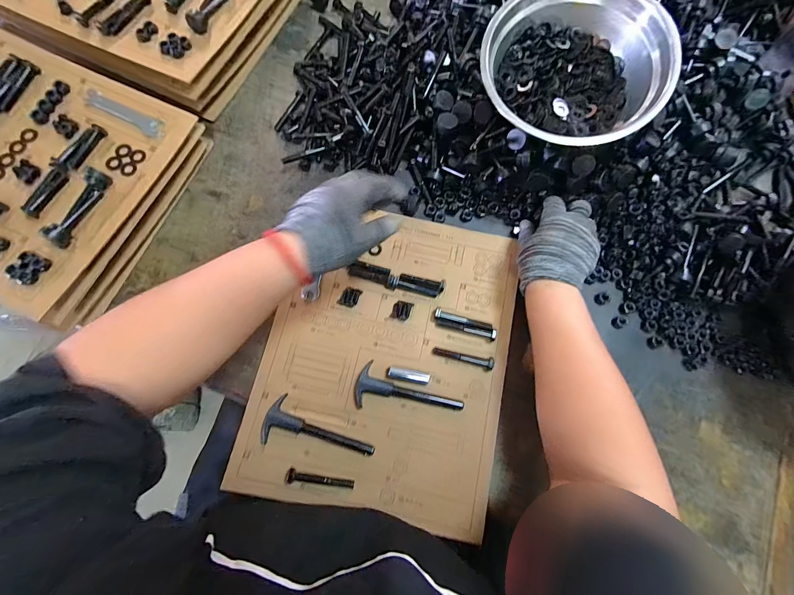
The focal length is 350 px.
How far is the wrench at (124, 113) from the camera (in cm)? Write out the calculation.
Edge pixels: (85, 97), (162, 132)
Real size across the line of sight ≈ 10.9 cm
Size in the image = √((162 − 85)² + (132 − 97)²) = 85 px
Distance from the camera = focal length × real size / size in the image = 350 × 10.9 / 85 = 44.9 cm
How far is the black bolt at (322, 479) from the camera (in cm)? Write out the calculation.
Edge pixels: (285, 475), (354, 481)
Real size across the line of sight ≈ 7.9 cm
Size in the image = √((354 − 285)² + (481 − 475)²) = 69 px
Distance from the camera = focal length × real size / size in the image = 350 × 7.9 / 69 = 40.1 cm
